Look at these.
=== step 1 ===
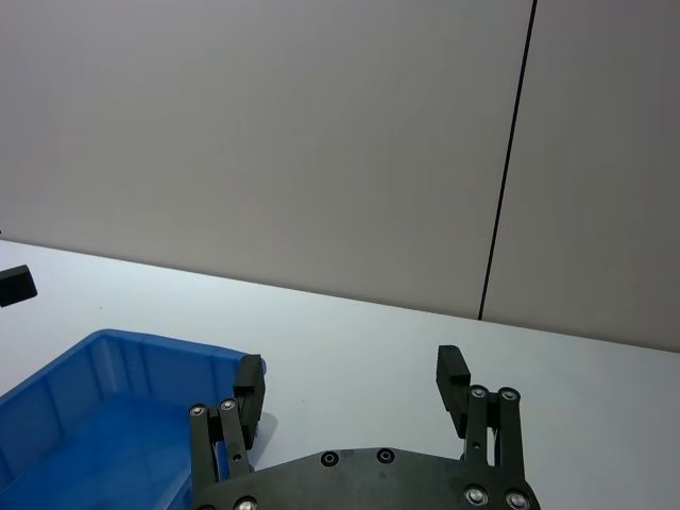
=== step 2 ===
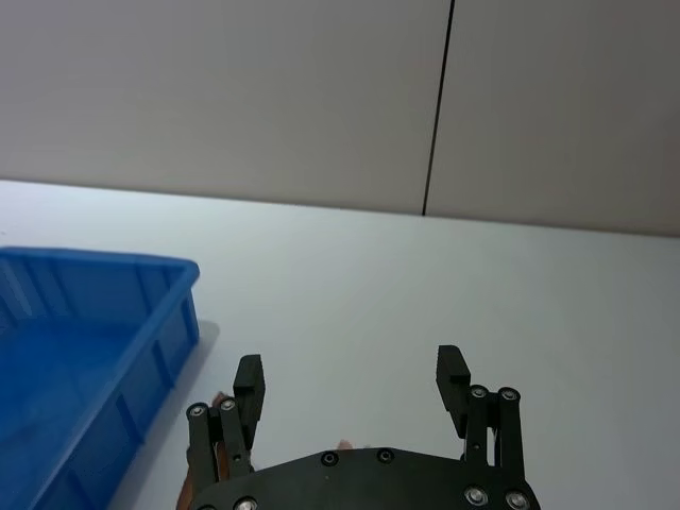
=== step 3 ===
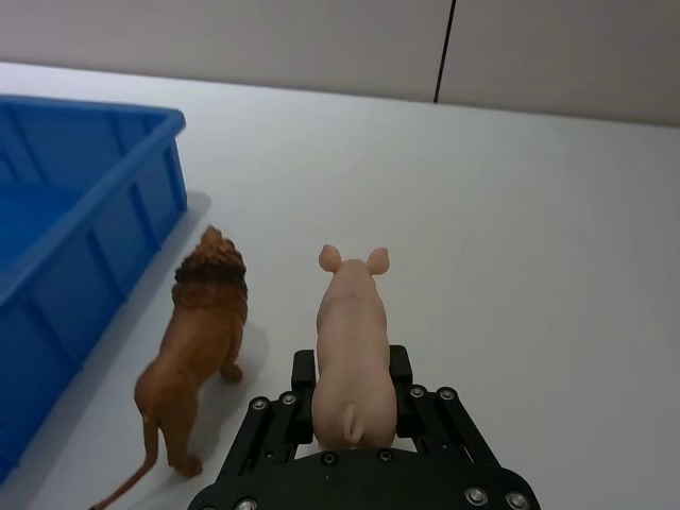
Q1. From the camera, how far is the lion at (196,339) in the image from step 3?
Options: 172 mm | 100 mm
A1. 172 mm

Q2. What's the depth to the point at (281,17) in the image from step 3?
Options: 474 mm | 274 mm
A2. 474 mm

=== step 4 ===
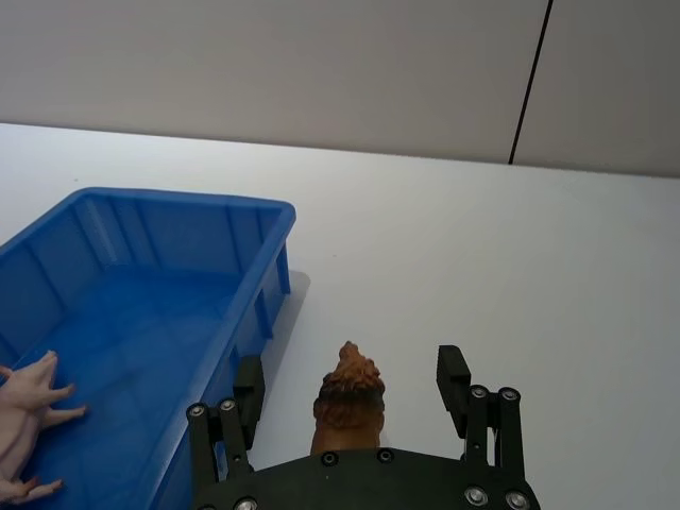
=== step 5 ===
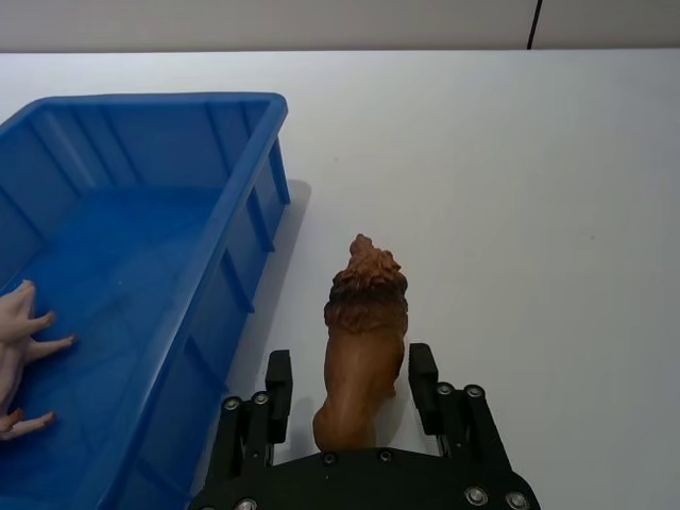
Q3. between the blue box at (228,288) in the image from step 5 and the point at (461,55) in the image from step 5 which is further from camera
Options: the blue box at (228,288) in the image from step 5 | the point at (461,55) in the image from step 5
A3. the point at (461,55) in the image from step 5

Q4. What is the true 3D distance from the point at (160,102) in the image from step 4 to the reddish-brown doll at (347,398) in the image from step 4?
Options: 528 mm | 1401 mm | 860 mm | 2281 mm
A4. 528 mm

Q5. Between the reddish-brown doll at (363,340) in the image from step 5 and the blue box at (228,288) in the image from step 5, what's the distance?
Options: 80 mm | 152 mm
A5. 80 mm

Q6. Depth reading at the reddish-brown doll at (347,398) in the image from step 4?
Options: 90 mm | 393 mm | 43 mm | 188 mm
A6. 188 mm

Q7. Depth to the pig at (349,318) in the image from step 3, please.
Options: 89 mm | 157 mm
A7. 157 mm

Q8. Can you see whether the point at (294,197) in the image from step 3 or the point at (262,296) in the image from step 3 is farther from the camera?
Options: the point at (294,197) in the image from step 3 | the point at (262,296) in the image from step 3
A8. the point at (294,197) in the image from step 3

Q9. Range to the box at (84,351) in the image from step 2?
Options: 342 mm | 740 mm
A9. 342 mm

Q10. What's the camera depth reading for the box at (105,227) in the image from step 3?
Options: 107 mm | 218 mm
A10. 218 mm

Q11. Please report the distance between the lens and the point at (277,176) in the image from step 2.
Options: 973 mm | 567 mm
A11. 567 mm

